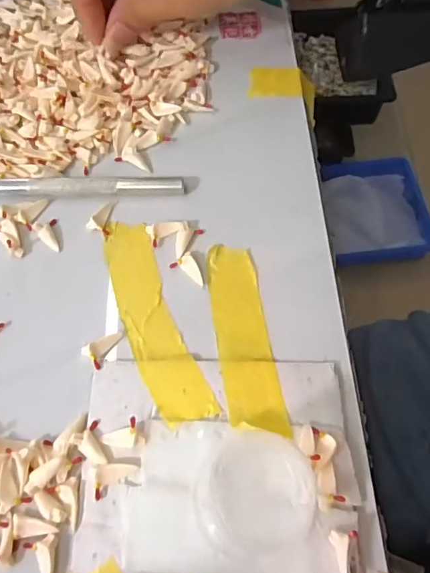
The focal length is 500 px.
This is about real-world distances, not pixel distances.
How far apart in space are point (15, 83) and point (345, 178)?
0.97m

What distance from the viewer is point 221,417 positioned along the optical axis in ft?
0.57

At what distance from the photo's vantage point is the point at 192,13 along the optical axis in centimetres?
22.6

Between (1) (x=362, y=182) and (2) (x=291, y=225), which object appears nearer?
(2) (x=291, y=225)

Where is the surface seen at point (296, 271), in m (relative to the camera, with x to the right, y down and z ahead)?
(0.032, -0.006, 0.204)

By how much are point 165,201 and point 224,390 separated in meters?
0.09

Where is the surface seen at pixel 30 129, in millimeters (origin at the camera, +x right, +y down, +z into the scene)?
(-89, -76, 233)

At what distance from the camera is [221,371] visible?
0.18 metres

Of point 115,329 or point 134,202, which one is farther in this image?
point 134,202

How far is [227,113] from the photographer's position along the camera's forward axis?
0.805ft

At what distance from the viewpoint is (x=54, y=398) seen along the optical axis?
7.18 inches

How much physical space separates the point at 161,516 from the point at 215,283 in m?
0.09

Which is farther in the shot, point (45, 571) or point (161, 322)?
point (161, 322)

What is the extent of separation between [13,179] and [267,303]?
0.421 feet

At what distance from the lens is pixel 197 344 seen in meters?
0.19

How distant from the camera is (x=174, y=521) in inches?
6.22

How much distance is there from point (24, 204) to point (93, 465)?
11.9cm

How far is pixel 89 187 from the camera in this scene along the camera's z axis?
21.8 centimetres

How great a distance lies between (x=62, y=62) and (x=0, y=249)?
0.359 ft

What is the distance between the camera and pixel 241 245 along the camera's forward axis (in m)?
0.21

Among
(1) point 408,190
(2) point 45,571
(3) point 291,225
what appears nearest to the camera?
(2) point 45,571

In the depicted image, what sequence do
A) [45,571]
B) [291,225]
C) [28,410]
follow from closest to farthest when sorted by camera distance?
1. [45,571]
2. [28,410]
3. [291,225]

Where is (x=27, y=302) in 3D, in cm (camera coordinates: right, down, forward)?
(-7.8, 0.6, 20.0)
